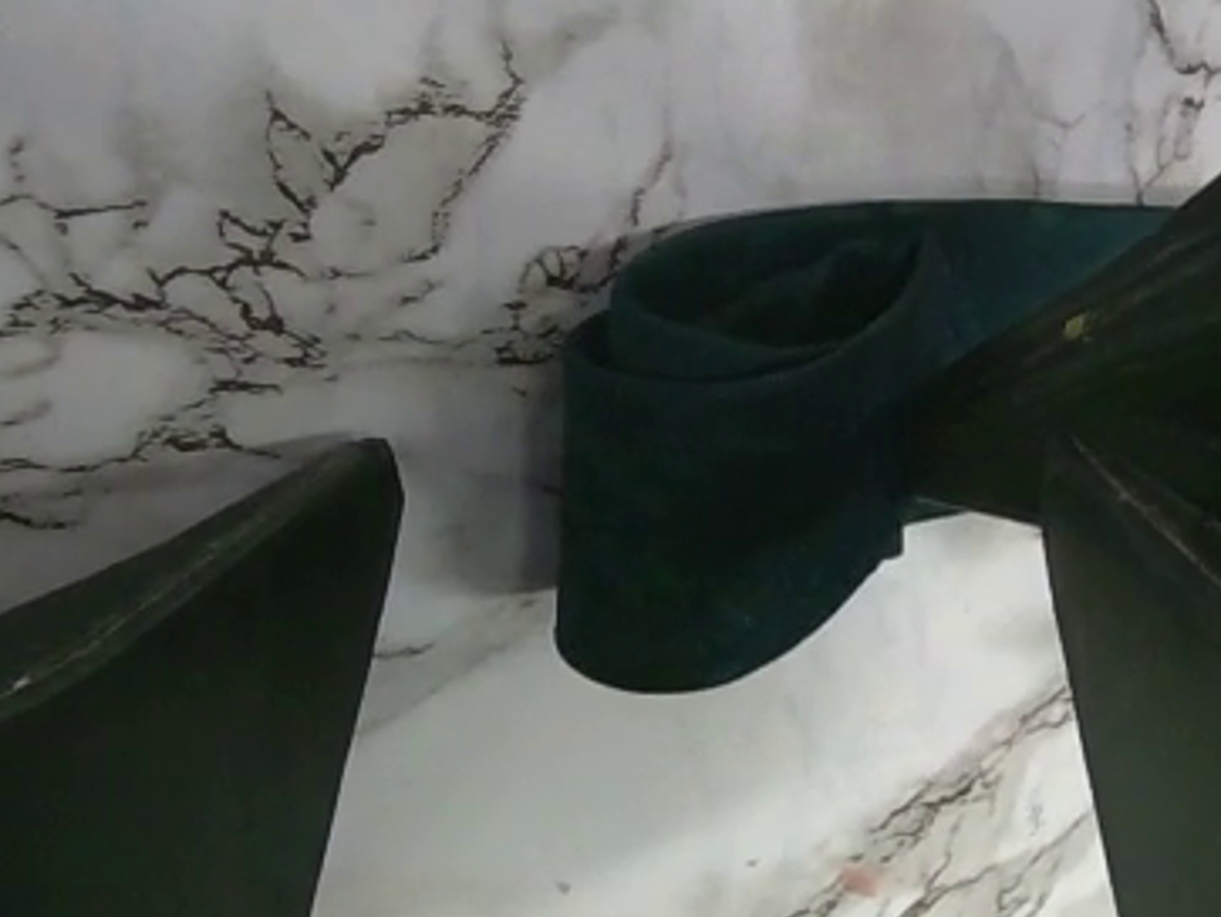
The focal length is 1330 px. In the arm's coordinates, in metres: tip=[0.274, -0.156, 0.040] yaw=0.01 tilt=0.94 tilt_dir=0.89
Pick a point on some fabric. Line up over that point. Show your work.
Fabric: at (750, 365)
Going straight down, the gripper lands at: (708, 472)
Gap right in the image ≈ 0.004 m
Gap up in the image ≈ 0.012 m
Image right, in the arm's axes = (cos(yaw), sin(yaw)) = (cos(0.01), sin(0.01)) = (1.000, 0.010)
Image up, in the arm's axes = (-sin(yaw), cos(yaw)) = (-0.010, 1.000)
Move = gap right · image right + gap up · image up = 0.004 · (1.000, 0.010) + 0.012 · (-0.010, 1.000) = (0.004, 0.012) m
Target = tip + move = (0.274, -0.156) + (0.004, 0.012) = (0.278, -0.144) m
Distance to move = √(0.004² + 0.012²) = 0.013 m
Lined up before moving (within 0.02 m)? 0.013 < 0.02, so yes
